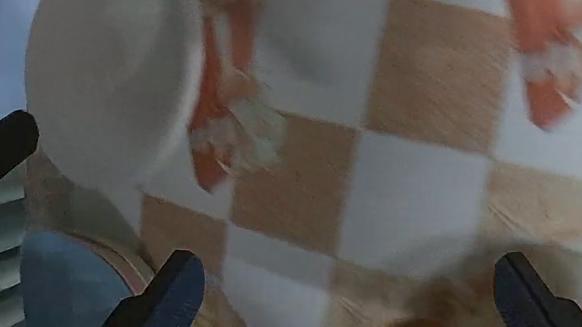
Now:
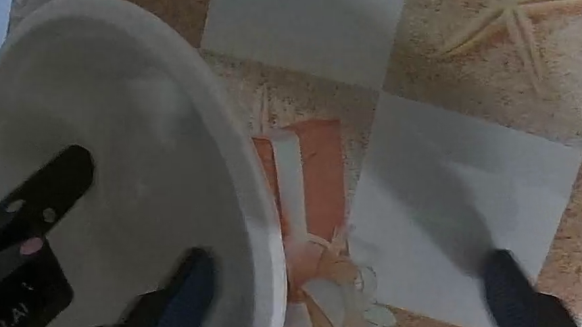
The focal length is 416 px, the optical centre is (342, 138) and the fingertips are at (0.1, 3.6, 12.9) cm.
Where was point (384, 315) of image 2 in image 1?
[279, 120]
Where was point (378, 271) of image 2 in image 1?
[272, 87]
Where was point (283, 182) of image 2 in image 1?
[220, 38]
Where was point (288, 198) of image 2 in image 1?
[222, 47]
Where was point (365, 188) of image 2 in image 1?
[263, 35]
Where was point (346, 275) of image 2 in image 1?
[253, 92]
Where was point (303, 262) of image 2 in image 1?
[228, 87]
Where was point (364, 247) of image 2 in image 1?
[264, 72]
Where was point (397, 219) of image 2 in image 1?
[280, 49]
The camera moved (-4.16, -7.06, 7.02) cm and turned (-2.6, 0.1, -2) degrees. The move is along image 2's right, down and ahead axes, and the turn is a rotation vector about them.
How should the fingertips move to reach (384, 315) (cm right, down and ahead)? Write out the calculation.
Same point in image 1: (279, 120)
Lens distortion: large, but it has little effect on this depth
Corrected for the turn = (279, 120) rotated by (2.6, -0.1, 2) degrees = (279, 99)
Parallax in y = 99 - 315 = -216 px
Pixels from centre = 99 - 138 = -39 px
Depth = (focal length * move down - pixels from centre * move ahead) / parallax = (416 * (-7.06) - (-39) * 7.02) / (-216) = (-2936.96 - (-273.78)) / (-216) = -2663.18 / (-216) = 12.3 cm
Right of the camera ≈ 1.3 cm
Down from the camera ≈ 5.7 cm
Offset = (right, down, depth) - fingertips = (1.3, 5.7, 12.3) - (0.1, 3.6, 12.9) = (1.2, 2.1, -0.6) cm
Between the fingers? no
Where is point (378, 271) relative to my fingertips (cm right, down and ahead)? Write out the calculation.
Same point in image 1: (272, 87)
Lens distortion: small
Corrected for the turn = (272, 87) rotated by (2.6, -0.1, 2) degrees = (273, 65)
Parallax in y = 65 - 271 = -206 px
Pixels from centre = 65 - 138 = -73 px
Depth = (focal length * move down - pixels from centre * move ahead) / parallax = (416 * (-7.06) - (-73) * 7.02) / (-206) = (-2936.96 - (-512.46)) / (-206) = -2424.5 / (-206) = 11.8 cm
Right of the camera ≈ 1.1 cm
Down from the camera ≈ 4.0 cm
Offset = (right, down, depth) - fingertips = (1.1, 4.0, 11.8) - (0.1, 3.6, 12.9) = (1.0, 0.4, -1.1) cm
Between the fingers? yes
